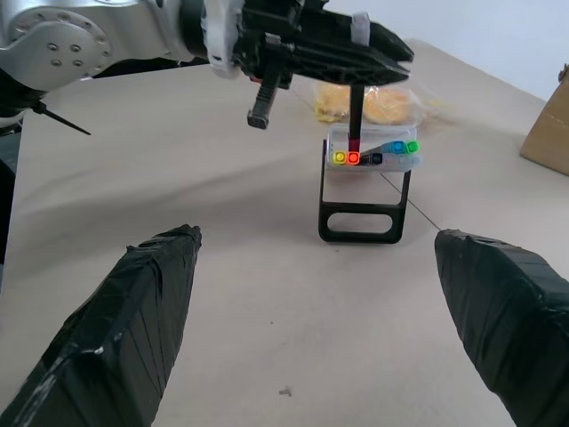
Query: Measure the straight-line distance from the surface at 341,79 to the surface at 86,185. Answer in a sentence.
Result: Measured point to point, the surface at 341,79 and the surface at 86,185 are 11.8 in apart.
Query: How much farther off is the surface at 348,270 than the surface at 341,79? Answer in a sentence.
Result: Relative to the surface at 341,79, the surface at 348,270 is further back by 3.0 in.
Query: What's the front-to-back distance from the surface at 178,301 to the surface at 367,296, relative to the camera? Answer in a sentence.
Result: The surface at 367,296 is farther from the camera than the surface at 178,301 by 7.8 in.
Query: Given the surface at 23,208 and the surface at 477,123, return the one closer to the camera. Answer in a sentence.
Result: Between the surface at 23,208 and the surface at 477,123, the one more in the foreground is the surface at 23,208.
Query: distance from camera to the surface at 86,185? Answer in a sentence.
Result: The image puts the surface at 86,185 at a depth of 14.9 in.
